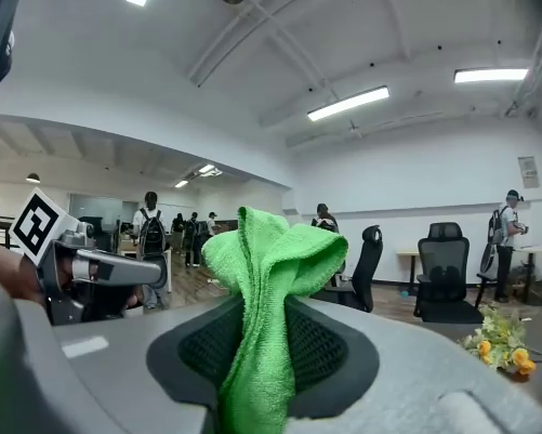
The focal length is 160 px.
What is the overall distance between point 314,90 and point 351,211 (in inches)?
93.10

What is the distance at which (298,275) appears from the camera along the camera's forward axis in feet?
0.369

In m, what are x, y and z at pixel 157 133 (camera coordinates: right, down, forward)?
(-1.442, -1.066, 1.693)

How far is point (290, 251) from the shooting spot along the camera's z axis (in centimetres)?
10.9

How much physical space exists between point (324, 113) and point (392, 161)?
1697 millimetres

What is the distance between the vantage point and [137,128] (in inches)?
59.03

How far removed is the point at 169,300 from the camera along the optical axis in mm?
2073

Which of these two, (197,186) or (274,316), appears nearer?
(274,316)

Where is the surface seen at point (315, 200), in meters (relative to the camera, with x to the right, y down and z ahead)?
(1.023, -0.374, 3.704)

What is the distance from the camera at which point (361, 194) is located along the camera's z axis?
305.1 centimetres

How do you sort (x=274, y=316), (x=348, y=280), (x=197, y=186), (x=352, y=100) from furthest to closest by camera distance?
(x=197, y=186) > (x=348, y=280) > (x=352, y=100) > (x=274, y=316)

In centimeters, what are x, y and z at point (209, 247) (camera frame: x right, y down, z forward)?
(-4.9, 2.4, 12.3)

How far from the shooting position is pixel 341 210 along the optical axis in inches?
130.85

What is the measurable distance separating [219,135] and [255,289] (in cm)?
279.6

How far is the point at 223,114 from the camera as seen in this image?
96.76 inches

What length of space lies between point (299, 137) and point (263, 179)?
4.430ft

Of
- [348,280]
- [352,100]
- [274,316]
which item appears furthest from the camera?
[348,280]

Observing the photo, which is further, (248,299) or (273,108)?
(273,108)

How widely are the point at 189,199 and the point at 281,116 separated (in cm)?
408.0

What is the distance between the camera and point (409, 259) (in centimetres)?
242.0

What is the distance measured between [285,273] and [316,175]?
386.2 cm

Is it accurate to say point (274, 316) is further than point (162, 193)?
No

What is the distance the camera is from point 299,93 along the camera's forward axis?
95.11 inches
